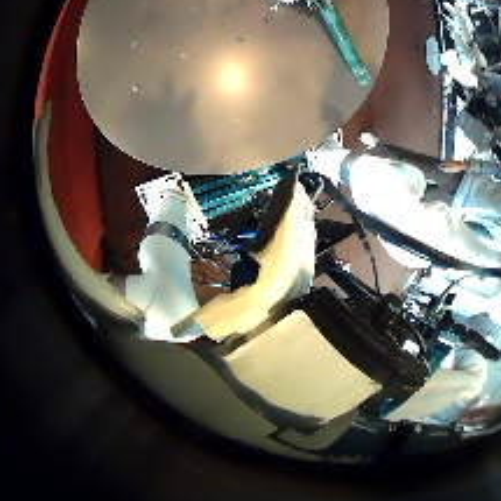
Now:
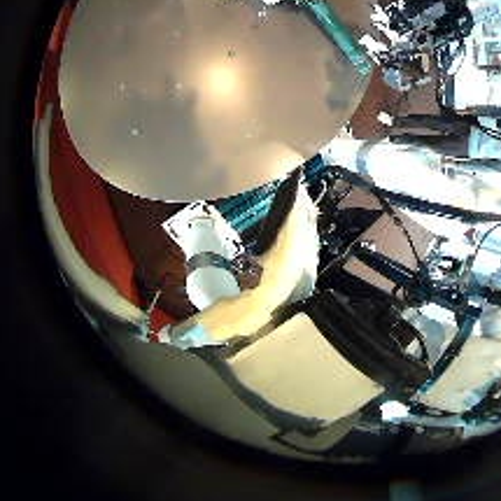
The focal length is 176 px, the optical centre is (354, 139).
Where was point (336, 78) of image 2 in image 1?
[335, 84]
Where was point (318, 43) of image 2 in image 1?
[322, 47]
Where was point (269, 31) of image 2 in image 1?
[278, 27]
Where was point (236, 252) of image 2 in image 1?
[200, 238]
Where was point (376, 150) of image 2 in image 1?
[362, 161]
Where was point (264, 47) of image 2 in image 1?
[271, 41]
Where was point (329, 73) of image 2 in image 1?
[328, 78]
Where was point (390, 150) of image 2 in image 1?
[376, 162]
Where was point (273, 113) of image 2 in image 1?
[267, 104]
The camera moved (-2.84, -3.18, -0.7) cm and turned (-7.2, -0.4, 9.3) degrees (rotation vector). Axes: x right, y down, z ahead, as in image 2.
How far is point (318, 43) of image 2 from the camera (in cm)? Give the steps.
In image 1: (322, 47)
Lens distortion: too large to triangulate
Depth by eye ≈ 39.1 cm
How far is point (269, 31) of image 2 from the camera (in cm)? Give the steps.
In image 1: (278, 27)
Lens distortion: too large to triangulate
Depth by eye ≈ 30.7 cm
